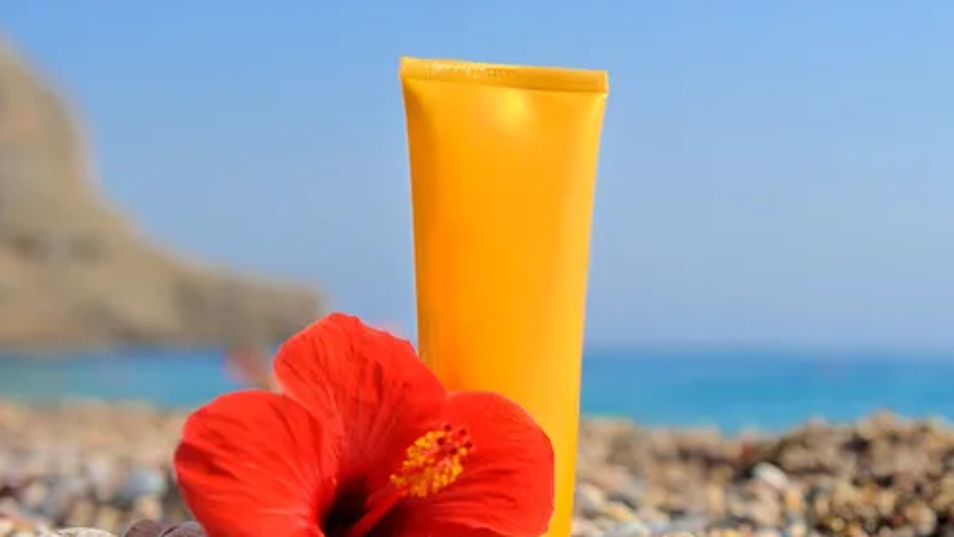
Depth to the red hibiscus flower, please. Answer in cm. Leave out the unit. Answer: 55.7
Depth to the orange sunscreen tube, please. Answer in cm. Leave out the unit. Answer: 56.6
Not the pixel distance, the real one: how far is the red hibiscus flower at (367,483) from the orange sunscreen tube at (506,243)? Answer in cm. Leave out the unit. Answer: 8.9
